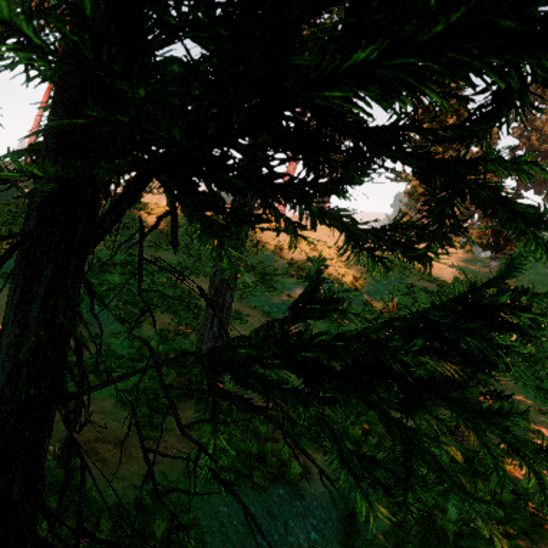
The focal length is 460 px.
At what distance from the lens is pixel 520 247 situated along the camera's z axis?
3408 millimetres

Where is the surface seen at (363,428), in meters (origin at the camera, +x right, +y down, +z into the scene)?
(2.15, 3.79, 12.51)

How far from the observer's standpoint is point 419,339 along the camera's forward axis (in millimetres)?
3182

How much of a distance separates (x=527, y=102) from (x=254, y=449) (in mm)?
7964

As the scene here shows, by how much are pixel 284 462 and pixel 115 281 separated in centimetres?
950

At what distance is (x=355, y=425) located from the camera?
1251 centimetres

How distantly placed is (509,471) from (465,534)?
383 cm

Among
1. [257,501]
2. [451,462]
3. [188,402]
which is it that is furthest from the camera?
[451,462]

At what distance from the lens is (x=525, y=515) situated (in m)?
10.6

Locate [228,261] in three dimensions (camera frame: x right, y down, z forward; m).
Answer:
(-0.22, -0.07, 2.13)

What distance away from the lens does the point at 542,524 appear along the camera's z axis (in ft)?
34.2

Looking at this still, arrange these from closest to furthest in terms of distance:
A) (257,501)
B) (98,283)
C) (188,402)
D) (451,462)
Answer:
(257,501)
(188,402)
(451,462)
(98,283)

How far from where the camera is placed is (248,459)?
8265mm

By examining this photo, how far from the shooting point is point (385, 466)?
8.41ft

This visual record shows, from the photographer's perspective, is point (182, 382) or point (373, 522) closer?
point (373, 522)

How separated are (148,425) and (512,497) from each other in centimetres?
786

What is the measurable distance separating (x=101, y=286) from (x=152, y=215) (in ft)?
53.3

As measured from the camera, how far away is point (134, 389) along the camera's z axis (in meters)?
9.55

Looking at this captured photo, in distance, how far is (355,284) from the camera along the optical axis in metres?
26.3

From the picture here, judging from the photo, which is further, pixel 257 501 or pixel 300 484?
pixel 300 484

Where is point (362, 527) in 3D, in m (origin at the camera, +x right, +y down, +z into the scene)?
(1.46, 4.38, 8.93)

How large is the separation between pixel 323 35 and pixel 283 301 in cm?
2042

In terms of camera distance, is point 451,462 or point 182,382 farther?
point 451,462
